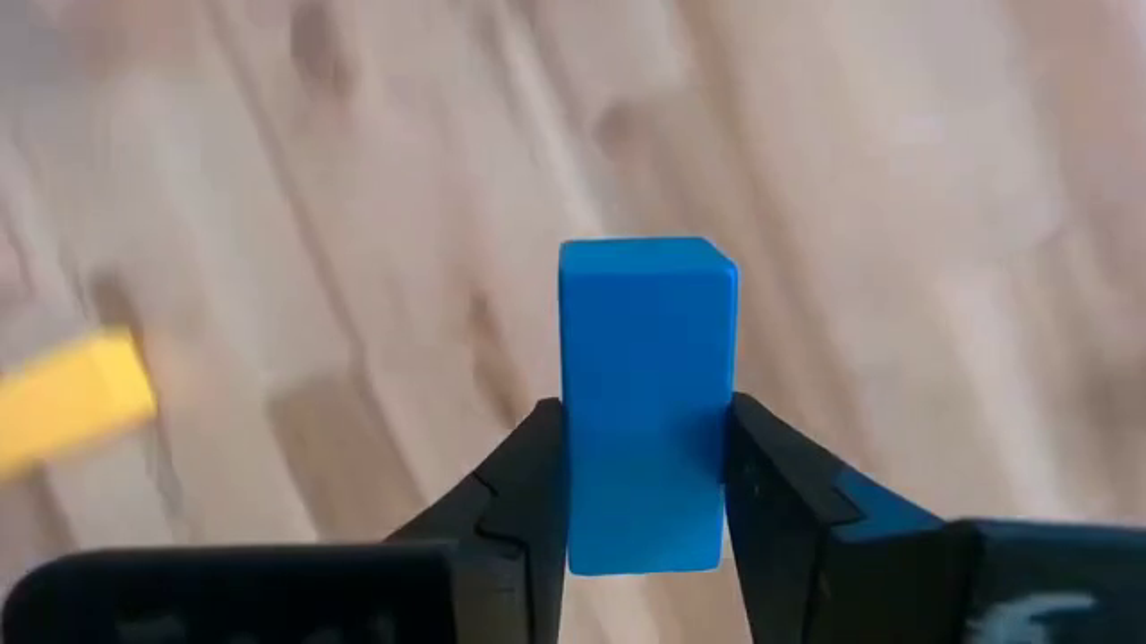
Prompt: If the image were displayed upside down on a monitor, which of the yellow block seen at column 77, row 396 or the blue block seen at column 647, row 288 would a viewer see further up the screen?
Response: The yellow block.

Prompt: Pulled directly away from the camera, would the yellow block seen at column 77, row 396 lead the way ahead of the blue block seen at column 647, row 288?
Response: Yes.

Prompt: To avoid crossing, the arm entering from the image's left edge should take which object, the yellow block seen at column 77, row 396 or the blue block seen at column 647, row 288?
Response: The yellow block.

Prompt: Calling sorted(objects, key=lambda o: o.y) on pixel coordinates with y pointing down, which is first, the blue block seen at column 647, row 288 or the yellow block seen at column 77, row 396?
Response: The blue block.

Prompt: If the blue block seen at column 647, row 288 tows the yellow block seen at column 77, row 396 behind it, which way is the pair heading in the image, right or left?
Response: Right.

Prompt: Assuming they are the same real size, which would fill more of this camera's frame, the yellow block seen at column 77, row 396 or the blue block seen at column 647, row 288?
Response: The blue block.

